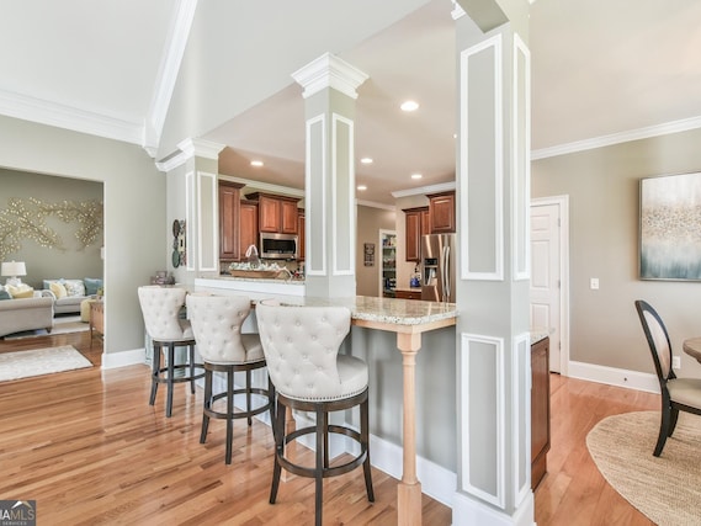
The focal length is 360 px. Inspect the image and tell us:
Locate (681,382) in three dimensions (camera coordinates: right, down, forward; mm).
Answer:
(2240, 808, 2398)

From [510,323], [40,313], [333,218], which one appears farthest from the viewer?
[40,313]

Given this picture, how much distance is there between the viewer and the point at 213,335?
93.9 inches

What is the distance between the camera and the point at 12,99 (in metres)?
3.78

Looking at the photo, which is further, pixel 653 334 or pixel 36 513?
pixel 653 334

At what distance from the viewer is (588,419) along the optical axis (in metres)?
2.90

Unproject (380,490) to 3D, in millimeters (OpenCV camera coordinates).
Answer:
(166, 1276, 1995)

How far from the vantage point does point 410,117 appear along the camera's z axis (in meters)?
3.21

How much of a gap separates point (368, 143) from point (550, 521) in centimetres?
348

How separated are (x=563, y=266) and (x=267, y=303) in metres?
3.60

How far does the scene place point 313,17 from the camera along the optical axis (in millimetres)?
2392

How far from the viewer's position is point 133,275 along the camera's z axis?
15.1ft

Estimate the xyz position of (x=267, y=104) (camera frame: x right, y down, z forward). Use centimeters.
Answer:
(-68, -131, 293)

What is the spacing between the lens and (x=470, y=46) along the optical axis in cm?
169

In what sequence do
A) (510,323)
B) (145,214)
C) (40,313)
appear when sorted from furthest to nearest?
(40,313) > (145,214) > (510,323)

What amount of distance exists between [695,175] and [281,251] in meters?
5.14

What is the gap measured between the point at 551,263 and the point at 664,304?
1078 millimetres

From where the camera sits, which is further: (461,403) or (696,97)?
(696,97)

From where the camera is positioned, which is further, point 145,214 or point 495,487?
point 145,214

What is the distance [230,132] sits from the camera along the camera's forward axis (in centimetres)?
361

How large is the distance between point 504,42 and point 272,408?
2.44 meters

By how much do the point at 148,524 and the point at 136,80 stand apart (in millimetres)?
4635

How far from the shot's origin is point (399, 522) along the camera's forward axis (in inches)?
64.7
